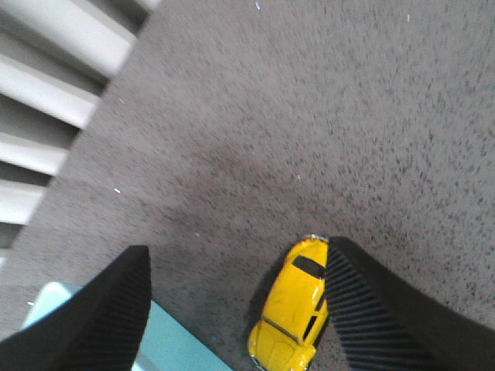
[request] Which way and how far, horizontally and vertically, to line the fingers up with the beetle at [295, 312] (centimeters)? Return JSON. Positive means right and down.
[reply] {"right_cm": 3.7, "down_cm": 12.5}
[request] Give the vertical distance between the gripper's pointing direction and the blue box at [182, 348] in the hand-mounted camera view. Report lengths in centimeters. Return JSON. Positive means down.
[reply] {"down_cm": 17.6}
[request] Does the blue box at [182, 348] sit on the left-hand side of the gripper in this picture? Return JSON.
[reply] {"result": true}
